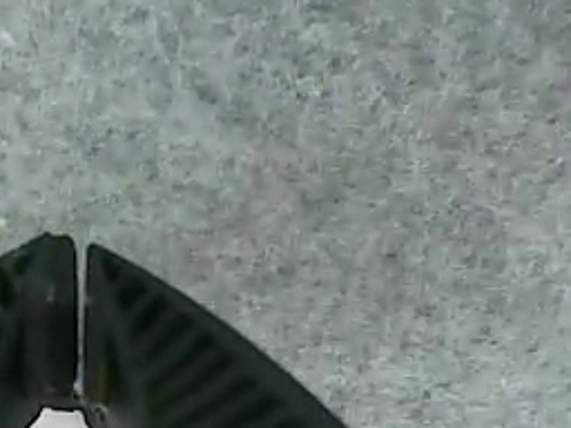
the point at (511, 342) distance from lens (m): 0.26
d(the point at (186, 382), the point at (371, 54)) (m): 0.12
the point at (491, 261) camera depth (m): 0.24
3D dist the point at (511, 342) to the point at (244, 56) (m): 0.10
